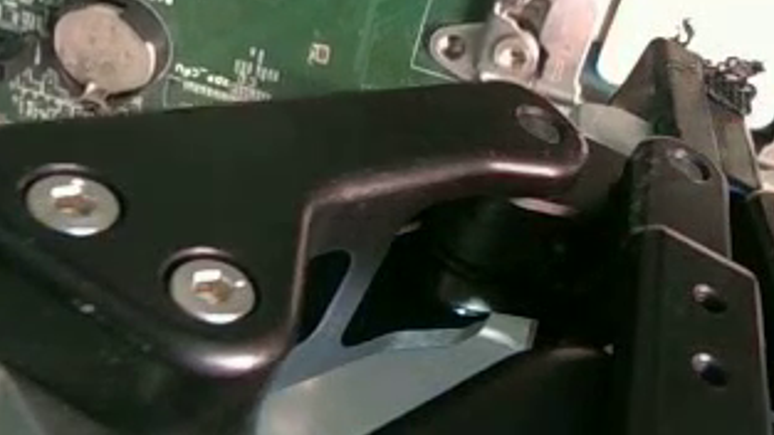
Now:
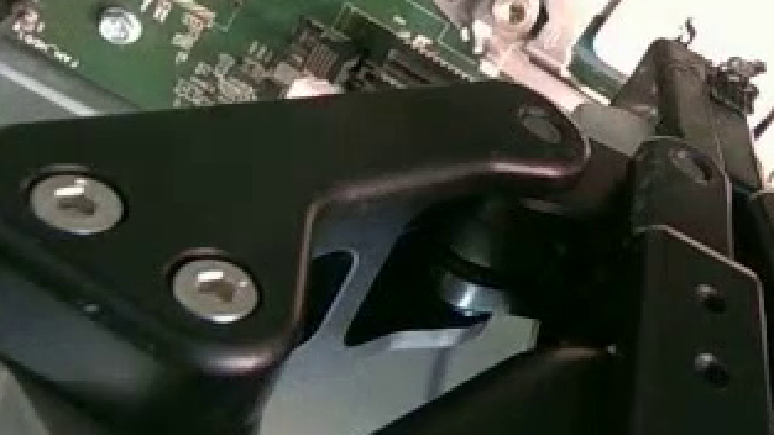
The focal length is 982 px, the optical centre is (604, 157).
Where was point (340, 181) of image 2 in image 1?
on the gripper
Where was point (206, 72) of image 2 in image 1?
hidden
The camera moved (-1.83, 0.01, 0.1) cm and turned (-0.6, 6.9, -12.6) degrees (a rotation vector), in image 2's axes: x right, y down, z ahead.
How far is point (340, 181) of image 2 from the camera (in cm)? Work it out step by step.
Match in image 1: it moves with the camera, so can't triangulate
Depth by eye ≈ 8.9 cm
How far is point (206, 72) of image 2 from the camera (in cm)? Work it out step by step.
Match in image 1: hidden, so can't triangulate
Depth by eye ≈ 20.6 cm
